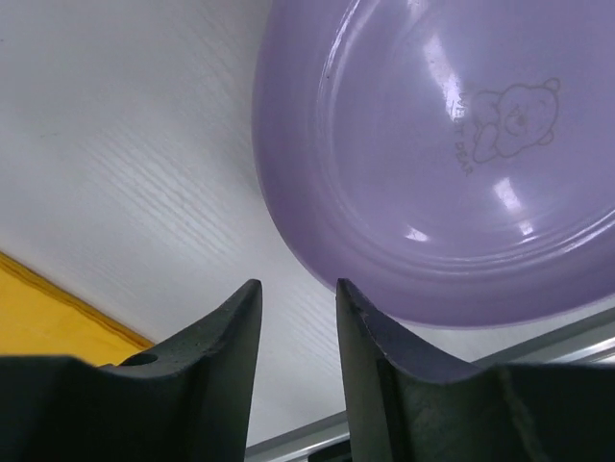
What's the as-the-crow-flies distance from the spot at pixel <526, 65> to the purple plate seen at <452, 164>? Roughly 4.3 cm in a straight line.
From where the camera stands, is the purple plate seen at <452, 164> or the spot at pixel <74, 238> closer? The purple plate seen at <452, 164> is nearer.
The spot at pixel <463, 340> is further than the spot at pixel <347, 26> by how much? 11.4 cm behind.
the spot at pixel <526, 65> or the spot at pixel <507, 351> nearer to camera the spot at pixel <526, 65>
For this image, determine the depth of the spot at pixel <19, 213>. I'd estimate 17.7 cm.
